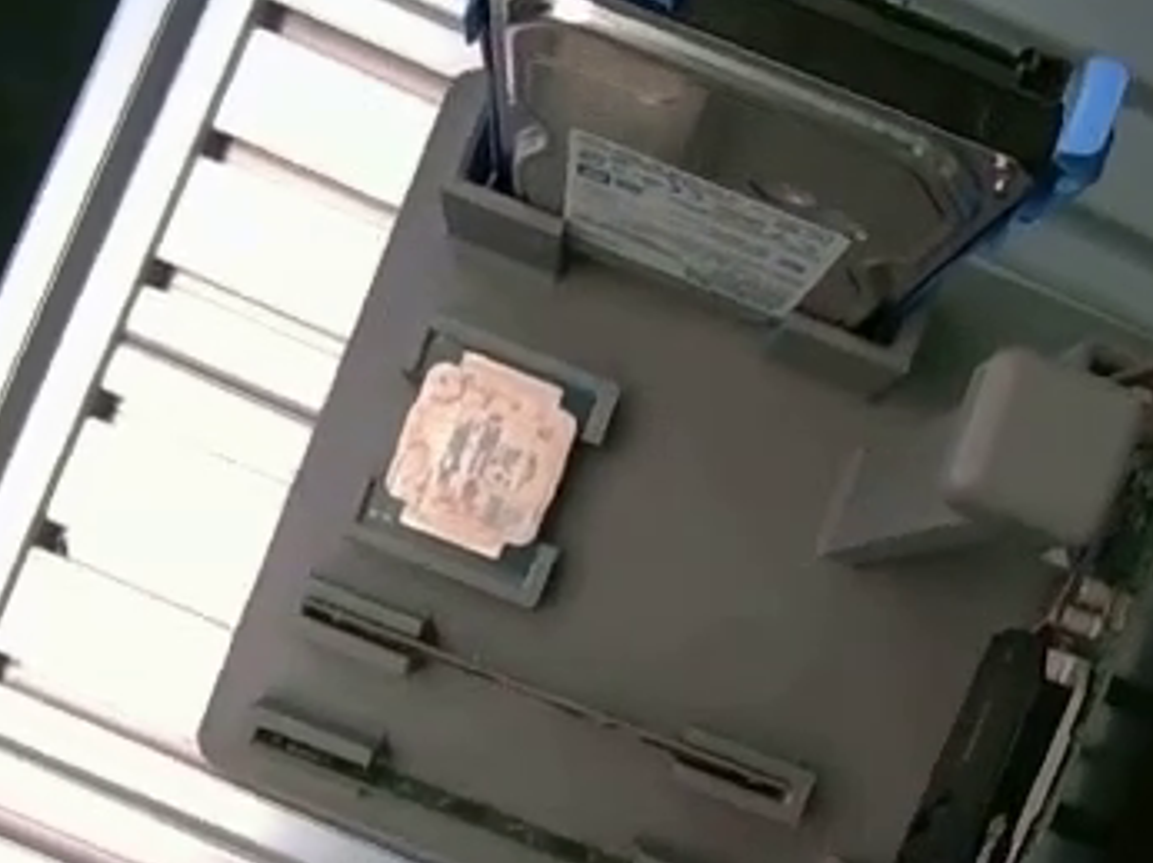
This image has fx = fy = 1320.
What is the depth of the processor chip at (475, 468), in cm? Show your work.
Physical span ≈ 4.9 cm
Opposite edges: (447, 540), (515, 370)
Span in pixels = √((515 − 447)² + (540 − 370)²) = 183 px
Depth = focal length × physical span ÷ span in pixels = 1320 × 4.9 ÷ 183 = 35.3 cm
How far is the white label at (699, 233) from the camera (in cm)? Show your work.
Physical span ≈ 6.1 cm
Opposite edges: (569, 181), (817, 280)
Span in pixels = √((817 − 569)² + (280 − 181)²) = 267 px
Depth = focal length × physical span ÷ span in pixels = 1320 × 6.1 ÷ 267 = 30.2 cm
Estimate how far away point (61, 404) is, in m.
0.367
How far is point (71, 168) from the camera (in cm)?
36.5
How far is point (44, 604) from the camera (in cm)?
36.9
